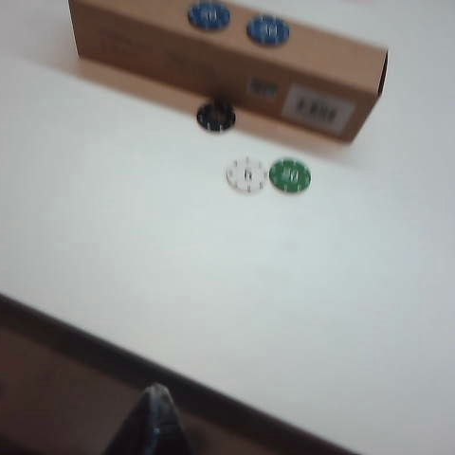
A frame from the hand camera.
**Determine whether the gripper is lined up with the black chip at (216,117) to a tolerance of 30 mm.
1: No
2: Yes**
1

**What is the distance between the camera and the black chip at (216,117)?
1: 427 mm
2: 145 mm
3: 249 mm**
1

